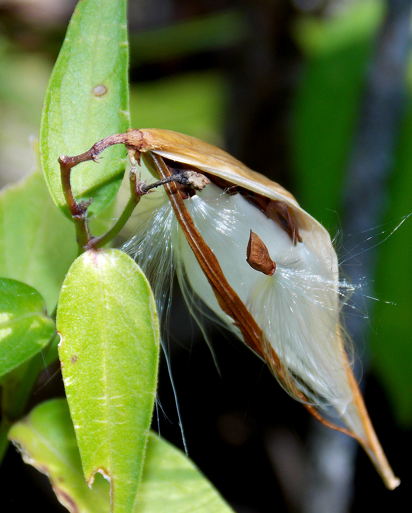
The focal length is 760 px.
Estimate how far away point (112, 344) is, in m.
0.088
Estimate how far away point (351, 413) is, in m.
0.101
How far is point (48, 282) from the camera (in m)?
0.122
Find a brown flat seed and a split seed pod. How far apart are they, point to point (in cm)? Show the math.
Brown flat seed: at (259, 255), depth ~ 9.1 cm
Split seed pod: at (258, 273), depth ~ 9.8 cm
Offset in the image plane ~ 0.2 cm
Depth offset = 9.8 - 9.1 = 0.7 cm
Straight-line distance = sqrt(offset in the image plane**2 + depth offset**2) = sqrt(0.2**2 + 0.7**2) = 0.7 cm
